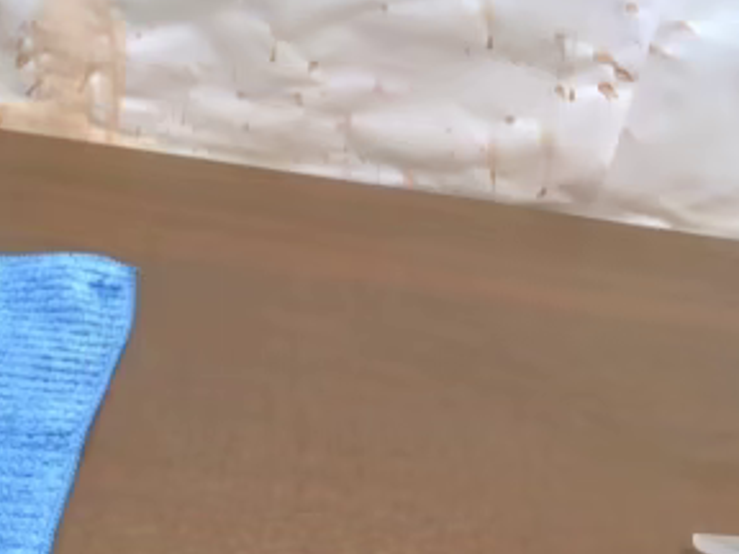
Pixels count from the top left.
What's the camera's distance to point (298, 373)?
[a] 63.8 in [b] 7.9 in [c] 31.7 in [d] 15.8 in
d
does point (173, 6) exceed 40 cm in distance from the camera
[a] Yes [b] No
a
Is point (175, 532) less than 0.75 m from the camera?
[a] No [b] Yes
b
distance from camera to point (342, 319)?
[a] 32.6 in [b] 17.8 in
b
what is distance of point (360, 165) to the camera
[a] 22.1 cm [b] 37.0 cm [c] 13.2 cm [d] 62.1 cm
d
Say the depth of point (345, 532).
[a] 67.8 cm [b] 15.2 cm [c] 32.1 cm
c
